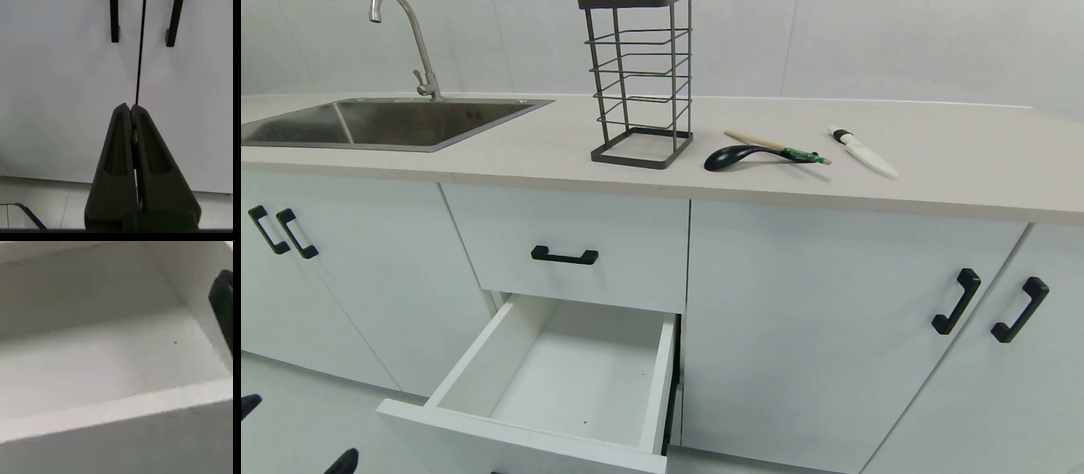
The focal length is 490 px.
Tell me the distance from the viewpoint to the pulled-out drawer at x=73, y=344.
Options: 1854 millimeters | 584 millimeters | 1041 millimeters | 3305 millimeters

584 millimeters

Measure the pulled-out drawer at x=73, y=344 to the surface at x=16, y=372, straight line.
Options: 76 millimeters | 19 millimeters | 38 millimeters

76 millimeters

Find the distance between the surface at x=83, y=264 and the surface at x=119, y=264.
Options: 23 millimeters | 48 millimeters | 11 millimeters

48 millimeters

